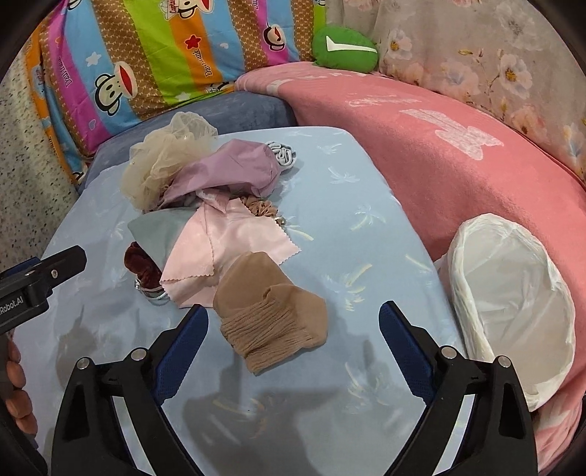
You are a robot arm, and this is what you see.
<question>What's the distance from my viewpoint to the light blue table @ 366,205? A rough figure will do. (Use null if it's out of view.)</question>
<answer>26cm</answer>
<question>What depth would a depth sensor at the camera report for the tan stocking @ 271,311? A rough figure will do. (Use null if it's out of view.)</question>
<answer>14cm</answer>
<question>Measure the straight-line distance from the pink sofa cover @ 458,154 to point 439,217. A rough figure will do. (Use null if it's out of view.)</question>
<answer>12cm</answer>
